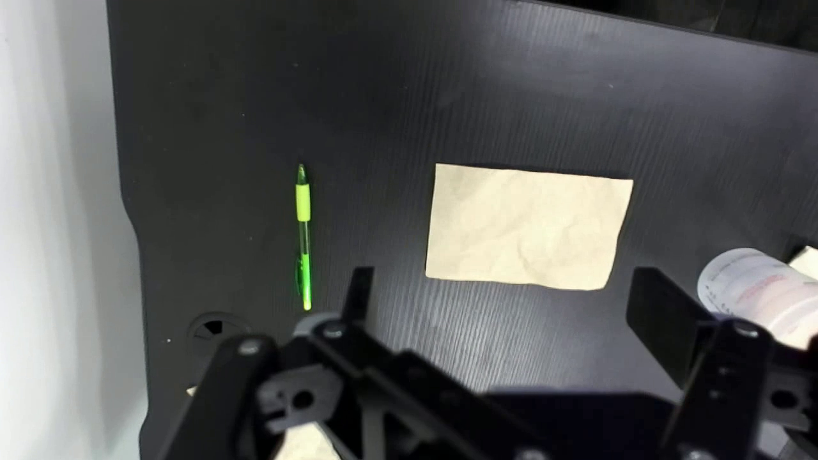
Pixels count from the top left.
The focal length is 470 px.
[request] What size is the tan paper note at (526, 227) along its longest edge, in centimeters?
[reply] roughly 16.9 centimeters
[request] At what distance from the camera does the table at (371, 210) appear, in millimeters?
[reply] roughly 414 millimeters
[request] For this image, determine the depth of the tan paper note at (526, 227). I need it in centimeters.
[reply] roughly 41.8 centimeters
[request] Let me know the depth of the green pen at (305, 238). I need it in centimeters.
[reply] roughly 42.3 centimeters
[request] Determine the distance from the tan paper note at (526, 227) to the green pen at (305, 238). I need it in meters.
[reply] roughly 0.198 meters
